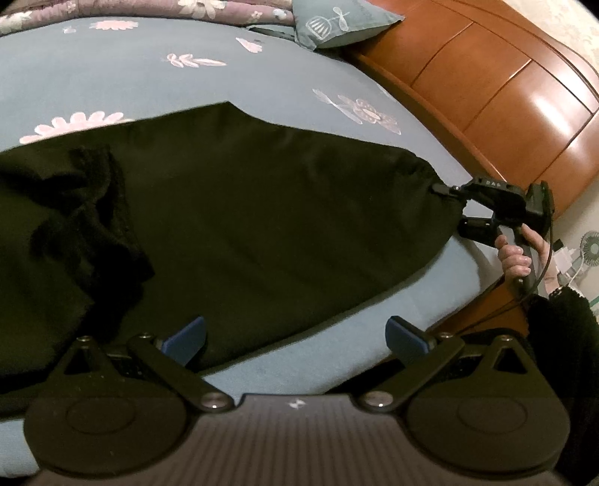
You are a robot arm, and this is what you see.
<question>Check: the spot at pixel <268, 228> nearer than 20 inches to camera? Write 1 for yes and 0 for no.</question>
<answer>1</answer>
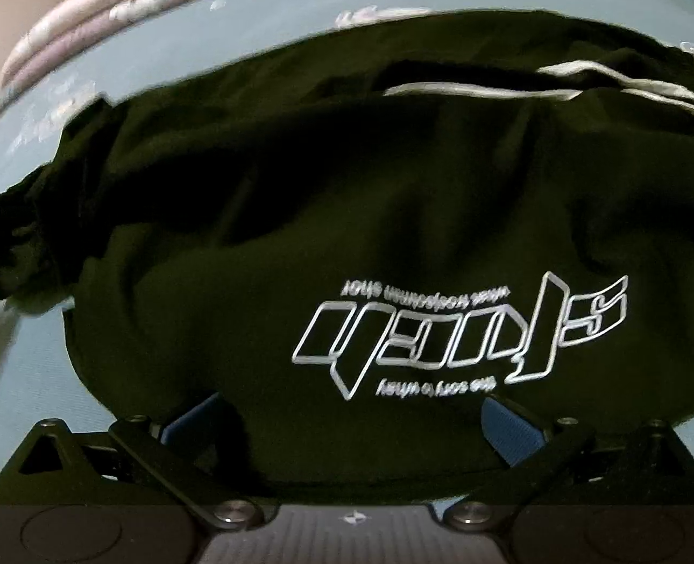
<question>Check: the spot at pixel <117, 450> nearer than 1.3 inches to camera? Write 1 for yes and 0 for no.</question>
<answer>0</answer>
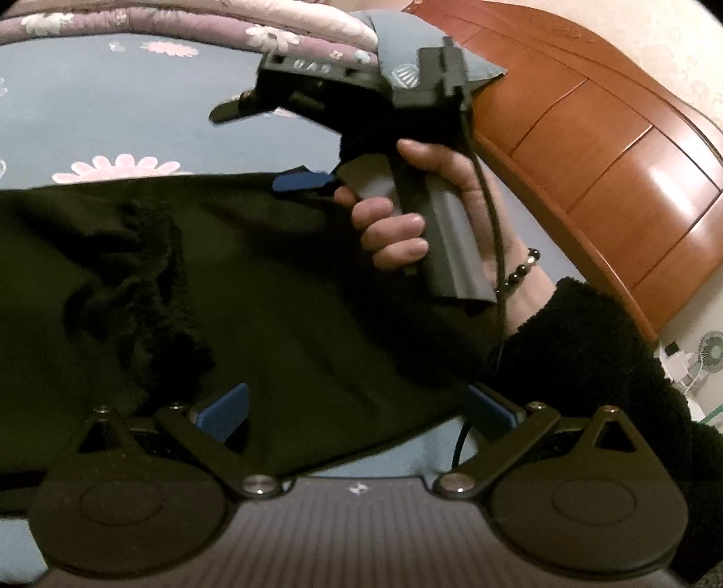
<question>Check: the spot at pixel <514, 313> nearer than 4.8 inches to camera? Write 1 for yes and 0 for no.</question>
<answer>0</answer>
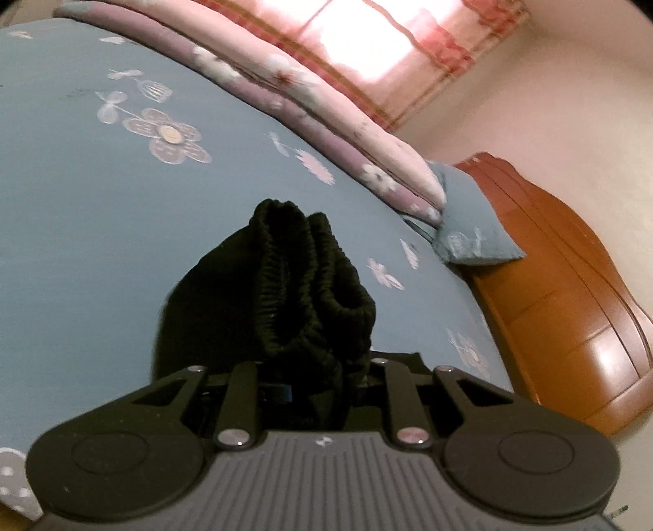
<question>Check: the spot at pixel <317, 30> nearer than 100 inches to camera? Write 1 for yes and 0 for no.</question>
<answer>1</answer>
